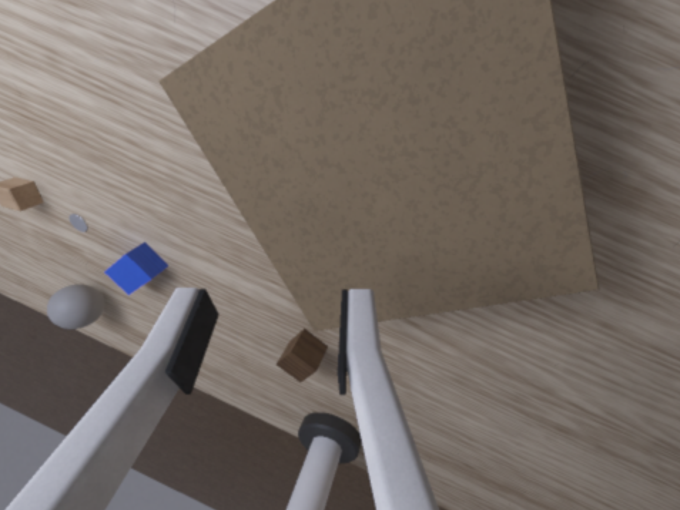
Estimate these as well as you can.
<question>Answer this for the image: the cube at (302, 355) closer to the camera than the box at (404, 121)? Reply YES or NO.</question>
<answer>NO.</answer>
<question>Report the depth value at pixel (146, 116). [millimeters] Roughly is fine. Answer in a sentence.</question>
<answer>The camera is separated from pixel (146, 116) by 300 mm.</answer>
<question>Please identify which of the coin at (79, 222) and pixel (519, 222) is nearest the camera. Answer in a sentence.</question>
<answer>Checking the coin at (79, 222) against pixel (519, 222), the one with less depth is pixel (519, 222).</answer>
